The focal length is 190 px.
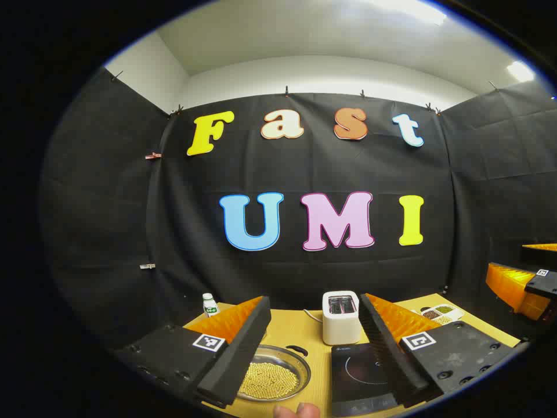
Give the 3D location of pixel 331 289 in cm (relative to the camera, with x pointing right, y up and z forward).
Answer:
(26.0, -48.4, 86.0)

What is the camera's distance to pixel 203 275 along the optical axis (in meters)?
0.962

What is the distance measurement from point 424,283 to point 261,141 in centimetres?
135.5

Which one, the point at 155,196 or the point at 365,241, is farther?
the point at 155,196

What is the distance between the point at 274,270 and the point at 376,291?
57.2cm

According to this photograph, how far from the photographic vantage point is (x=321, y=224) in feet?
2.963

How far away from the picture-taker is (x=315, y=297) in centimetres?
86.9

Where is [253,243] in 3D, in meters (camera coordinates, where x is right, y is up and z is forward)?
(-0.132, -0.201, 0.945)

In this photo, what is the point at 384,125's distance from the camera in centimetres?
89.6

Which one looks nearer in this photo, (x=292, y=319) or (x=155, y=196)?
(x=292, y=319)

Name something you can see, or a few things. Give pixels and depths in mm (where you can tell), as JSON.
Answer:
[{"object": "black induction cooktop", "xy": [357, 371]}, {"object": "shallow steel pot", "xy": [272, 374]}, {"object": "white toaster", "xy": [341, 318], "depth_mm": 440}]

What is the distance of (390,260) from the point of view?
0.821 metres

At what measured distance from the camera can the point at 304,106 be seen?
38.83 inches

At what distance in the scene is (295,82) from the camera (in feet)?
3.531

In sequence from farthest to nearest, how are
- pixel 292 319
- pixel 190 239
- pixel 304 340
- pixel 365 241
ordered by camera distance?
pixel 190 239 > pixel 365 241 > pixel 292 319 > pixel 304 340

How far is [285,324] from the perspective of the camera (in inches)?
25.94

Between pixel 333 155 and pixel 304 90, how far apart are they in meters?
0.649

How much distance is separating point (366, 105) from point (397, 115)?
0.219 m
